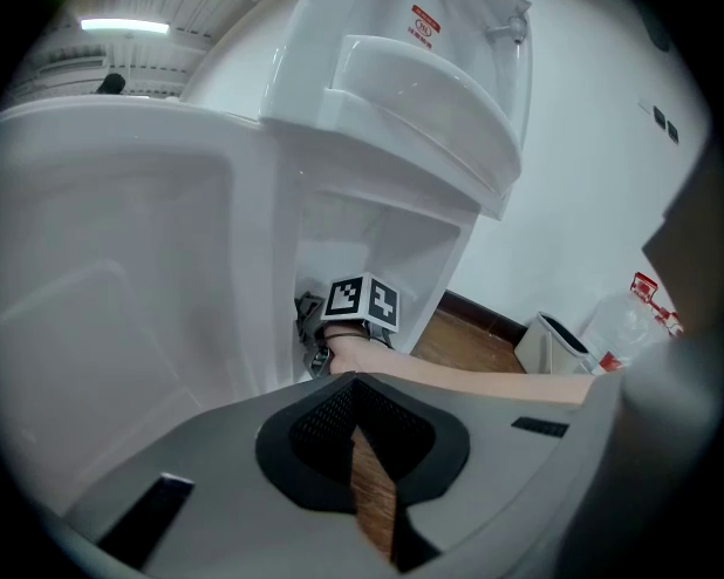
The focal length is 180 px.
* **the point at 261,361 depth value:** 15cm
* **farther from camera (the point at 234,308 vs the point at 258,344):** the point at 258,344
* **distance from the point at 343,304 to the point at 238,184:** 17cm
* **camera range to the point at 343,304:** 22cm
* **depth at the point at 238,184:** 7cm
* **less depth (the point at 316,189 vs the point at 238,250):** the point at 238,250
